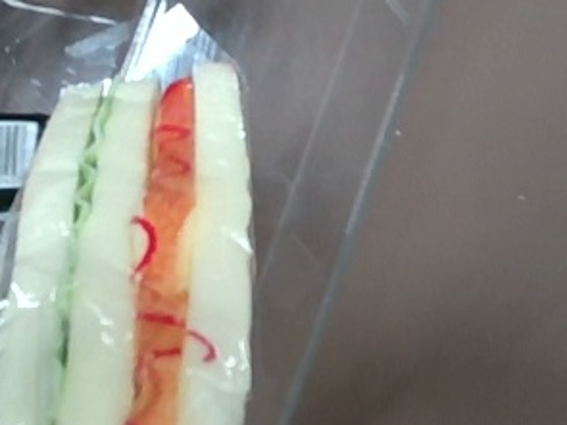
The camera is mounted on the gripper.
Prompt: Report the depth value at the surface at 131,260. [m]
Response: 0.145

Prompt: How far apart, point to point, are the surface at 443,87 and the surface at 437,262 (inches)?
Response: 3.2

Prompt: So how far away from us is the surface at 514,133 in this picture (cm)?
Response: 36.4

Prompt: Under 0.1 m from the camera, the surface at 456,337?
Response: No

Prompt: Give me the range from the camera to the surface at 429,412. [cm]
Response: 36.1

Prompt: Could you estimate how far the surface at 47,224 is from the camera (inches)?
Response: 5.8

